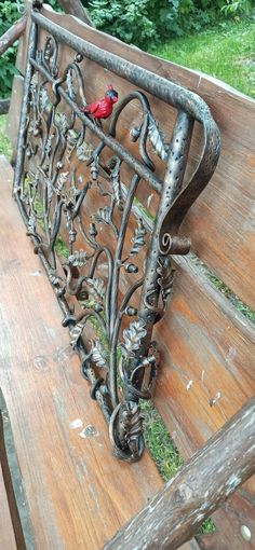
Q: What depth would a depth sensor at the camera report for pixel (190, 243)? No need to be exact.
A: 1.1 m or so.
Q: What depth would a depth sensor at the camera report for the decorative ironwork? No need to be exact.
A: 1.3 m or so.
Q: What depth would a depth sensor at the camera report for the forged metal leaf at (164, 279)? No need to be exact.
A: 1.1 m or so.
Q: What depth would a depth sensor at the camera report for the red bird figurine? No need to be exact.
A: 1.3 m or so.
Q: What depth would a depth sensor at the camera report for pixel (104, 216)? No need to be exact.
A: 1.3 m or so.
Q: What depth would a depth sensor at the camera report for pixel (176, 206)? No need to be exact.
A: 1.1 m or so.
